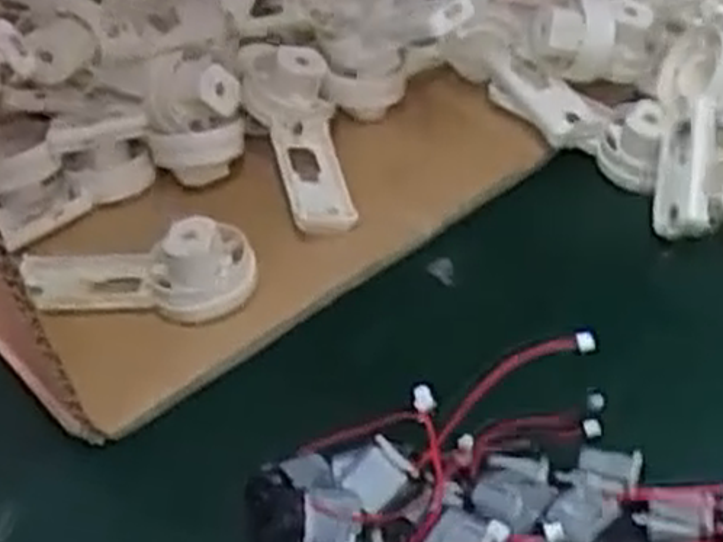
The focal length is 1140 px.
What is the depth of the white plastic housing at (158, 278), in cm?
42.8
